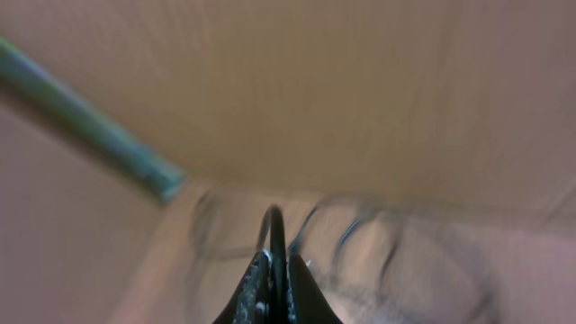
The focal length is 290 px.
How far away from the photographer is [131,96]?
372 millimetres

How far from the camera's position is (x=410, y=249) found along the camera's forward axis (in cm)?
38.7

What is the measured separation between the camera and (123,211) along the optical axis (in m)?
0.517

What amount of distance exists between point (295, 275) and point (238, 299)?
0.017 metres

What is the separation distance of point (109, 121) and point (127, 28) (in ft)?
0.832

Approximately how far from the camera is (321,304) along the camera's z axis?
0.062m

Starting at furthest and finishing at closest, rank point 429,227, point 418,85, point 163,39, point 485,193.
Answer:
point 429,227
point 485,193
point 163,39
point 418,85

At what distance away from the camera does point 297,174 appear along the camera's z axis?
426mm

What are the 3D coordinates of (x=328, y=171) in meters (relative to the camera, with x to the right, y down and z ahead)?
(0.058, 0.014, 0.389)

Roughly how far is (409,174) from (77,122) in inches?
18.74

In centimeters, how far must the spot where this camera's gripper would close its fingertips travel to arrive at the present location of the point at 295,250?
36.6

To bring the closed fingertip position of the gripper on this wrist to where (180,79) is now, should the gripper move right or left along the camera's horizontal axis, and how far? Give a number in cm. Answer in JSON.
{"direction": "left", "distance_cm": 11.1}

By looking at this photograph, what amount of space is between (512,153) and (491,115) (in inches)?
2.34

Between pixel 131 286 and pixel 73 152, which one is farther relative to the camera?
pixel 131 286

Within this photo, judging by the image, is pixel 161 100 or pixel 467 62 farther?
pixel 161 100

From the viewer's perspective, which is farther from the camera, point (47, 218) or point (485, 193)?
point (47, 218)

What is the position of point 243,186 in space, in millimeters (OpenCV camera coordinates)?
(-77, 48, 538)

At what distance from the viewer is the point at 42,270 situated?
41.3 cm

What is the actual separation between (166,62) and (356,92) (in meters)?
0.188

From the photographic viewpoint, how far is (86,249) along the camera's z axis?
0.465 metres

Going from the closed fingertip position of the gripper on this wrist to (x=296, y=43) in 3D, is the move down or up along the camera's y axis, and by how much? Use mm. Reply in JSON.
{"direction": "up", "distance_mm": 125}

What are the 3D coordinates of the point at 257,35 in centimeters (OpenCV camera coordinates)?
(-2.1, -9.8, 22.7)

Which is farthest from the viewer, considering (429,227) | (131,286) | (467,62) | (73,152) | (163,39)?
(131,286)

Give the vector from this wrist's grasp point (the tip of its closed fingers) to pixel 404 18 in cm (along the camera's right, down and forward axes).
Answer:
(7.6, -12.5, 8.9)

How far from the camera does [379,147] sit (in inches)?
12.22

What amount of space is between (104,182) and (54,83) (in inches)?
6.59

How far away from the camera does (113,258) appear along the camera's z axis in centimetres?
50.4
